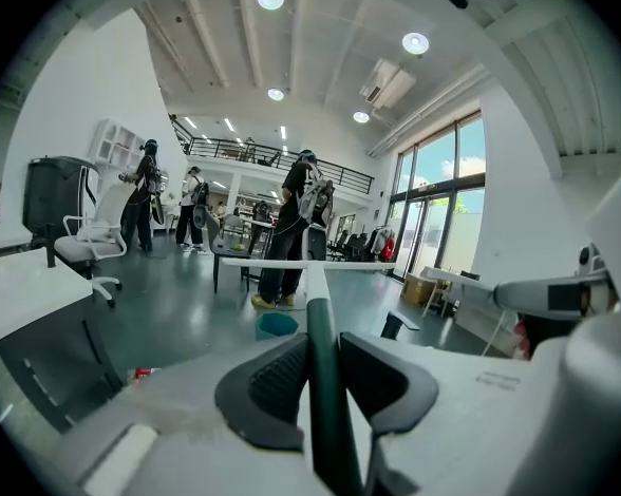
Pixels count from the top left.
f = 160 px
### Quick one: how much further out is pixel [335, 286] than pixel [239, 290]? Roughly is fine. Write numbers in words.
Ninety-two centimetres.

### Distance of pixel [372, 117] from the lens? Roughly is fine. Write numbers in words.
Four hundred fifty centimetres.

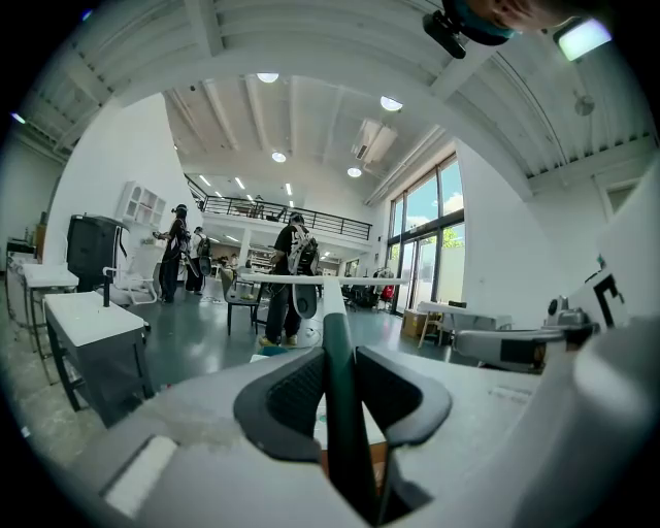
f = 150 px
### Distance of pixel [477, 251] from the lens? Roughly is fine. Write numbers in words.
Two hundred two centimetres.

